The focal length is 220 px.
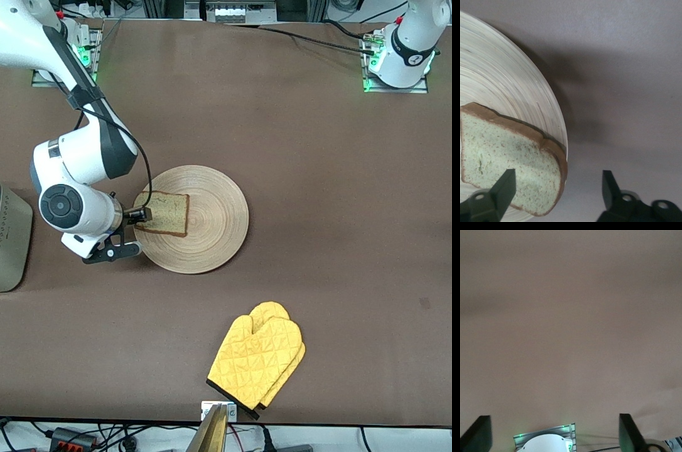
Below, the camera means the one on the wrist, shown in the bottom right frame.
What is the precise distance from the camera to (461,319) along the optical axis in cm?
44.4

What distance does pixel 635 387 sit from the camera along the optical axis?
0.68m

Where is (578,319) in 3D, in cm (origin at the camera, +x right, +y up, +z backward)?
(1.6, 5.0, -50.5)

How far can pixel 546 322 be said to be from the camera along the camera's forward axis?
1.614 feet

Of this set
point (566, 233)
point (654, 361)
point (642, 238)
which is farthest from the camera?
point (654, 361)

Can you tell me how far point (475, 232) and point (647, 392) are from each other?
0.63 meters

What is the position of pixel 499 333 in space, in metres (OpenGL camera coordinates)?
(-0.156, 0.015, -0.482)

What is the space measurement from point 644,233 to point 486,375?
0.47 meters

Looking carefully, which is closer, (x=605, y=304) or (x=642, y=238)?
(x=642, y=238)

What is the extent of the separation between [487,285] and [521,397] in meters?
0.32

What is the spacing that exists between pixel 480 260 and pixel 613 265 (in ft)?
0.84

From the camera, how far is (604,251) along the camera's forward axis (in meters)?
0.43

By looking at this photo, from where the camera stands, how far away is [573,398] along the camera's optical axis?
2.132 feet

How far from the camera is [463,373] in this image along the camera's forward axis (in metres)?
0.52

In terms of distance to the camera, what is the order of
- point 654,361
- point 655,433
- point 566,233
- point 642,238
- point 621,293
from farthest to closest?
point 655,433 → point 654,361 → point 621,293 → point 642,238 → point 566,233

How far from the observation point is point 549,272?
1.414ft

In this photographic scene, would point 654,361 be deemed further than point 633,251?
Yes

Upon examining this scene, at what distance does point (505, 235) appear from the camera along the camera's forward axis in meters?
0.38

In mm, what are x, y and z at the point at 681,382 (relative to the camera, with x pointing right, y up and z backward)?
(357, -134, -721)

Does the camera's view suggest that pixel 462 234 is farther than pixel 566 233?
No

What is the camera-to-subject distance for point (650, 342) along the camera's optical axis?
1.951 ft

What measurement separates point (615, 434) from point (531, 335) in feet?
1.72

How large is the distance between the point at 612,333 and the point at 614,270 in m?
0.16
